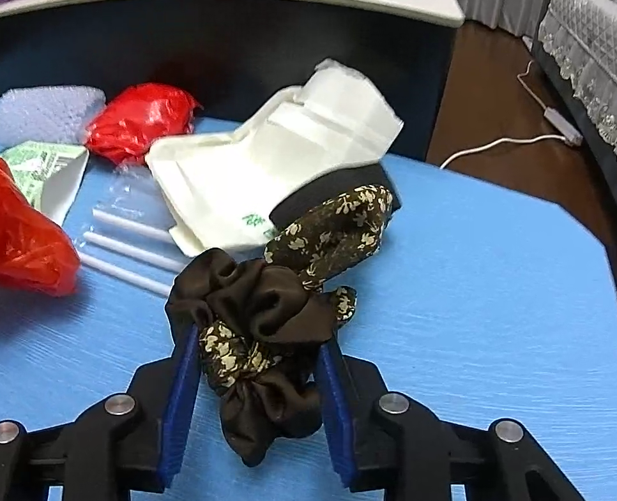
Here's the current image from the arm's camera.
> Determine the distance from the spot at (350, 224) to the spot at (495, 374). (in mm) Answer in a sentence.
The distance separating the spot at (350, 224) and the spot at (495, 374) is roughly 100 mm.
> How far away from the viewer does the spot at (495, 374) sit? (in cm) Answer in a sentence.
The spot at (495, 374) is at a depth of 16 cm.
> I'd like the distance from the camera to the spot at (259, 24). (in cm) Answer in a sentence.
Looking through the camera, the spot at (259, 24) is about 21 cm away.
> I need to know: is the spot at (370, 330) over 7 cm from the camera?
yes
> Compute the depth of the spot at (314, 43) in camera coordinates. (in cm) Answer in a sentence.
The spot at (314, 43) sits 21 cm from the camera.
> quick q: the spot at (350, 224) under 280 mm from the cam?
yes
